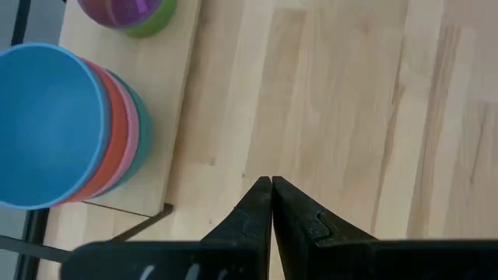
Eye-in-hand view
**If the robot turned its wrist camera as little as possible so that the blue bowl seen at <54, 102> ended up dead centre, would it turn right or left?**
Left.

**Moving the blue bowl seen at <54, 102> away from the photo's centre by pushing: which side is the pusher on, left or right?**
Right.

